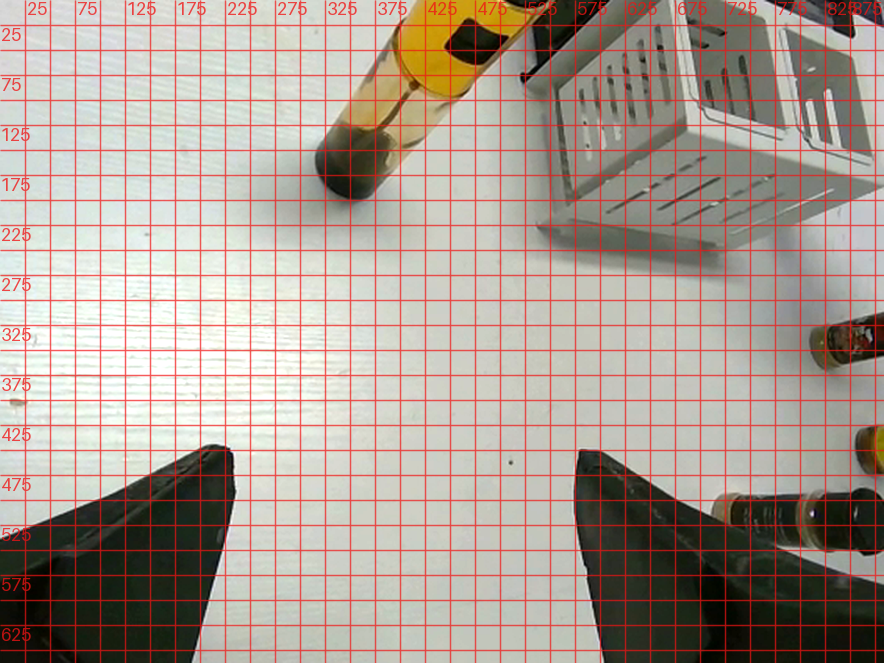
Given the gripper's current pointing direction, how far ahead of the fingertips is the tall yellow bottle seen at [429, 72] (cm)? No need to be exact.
19 cm
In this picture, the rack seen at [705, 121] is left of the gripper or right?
Right
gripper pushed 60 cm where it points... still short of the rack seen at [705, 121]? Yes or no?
No
